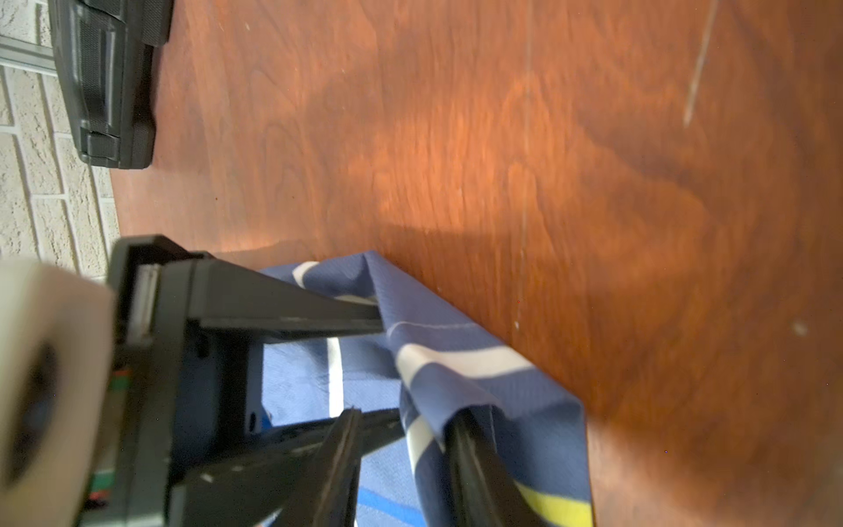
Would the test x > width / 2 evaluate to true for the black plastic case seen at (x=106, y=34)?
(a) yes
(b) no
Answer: (b)
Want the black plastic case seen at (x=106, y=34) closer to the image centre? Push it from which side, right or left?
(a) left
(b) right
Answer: (a)
